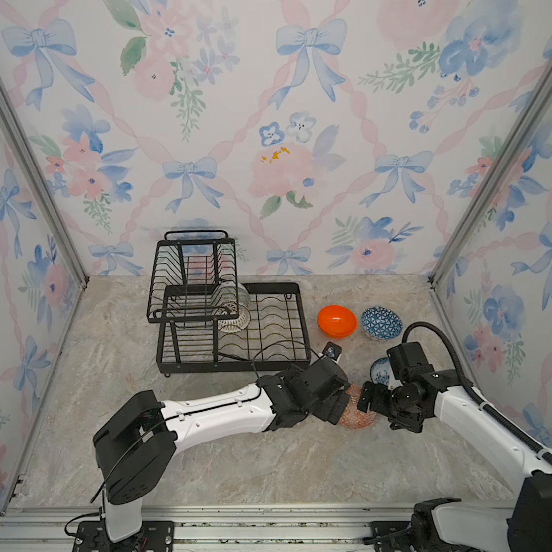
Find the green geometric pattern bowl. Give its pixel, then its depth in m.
(241, 294), 1.096 m
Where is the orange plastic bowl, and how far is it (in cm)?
(334, 321), 108.0 cm
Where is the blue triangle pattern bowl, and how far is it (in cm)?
(378, 323), 109.3 cm
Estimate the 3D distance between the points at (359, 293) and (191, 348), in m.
0.567
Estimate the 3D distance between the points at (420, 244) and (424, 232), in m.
0.047
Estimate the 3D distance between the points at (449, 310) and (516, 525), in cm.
87.0
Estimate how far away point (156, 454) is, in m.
0.438
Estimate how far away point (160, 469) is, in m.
0.459
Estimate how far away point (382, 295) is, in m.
1.186
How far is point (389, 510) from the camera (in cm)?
82.4
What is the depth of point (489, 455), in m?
0.505
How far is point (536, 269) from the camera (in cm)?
85.0
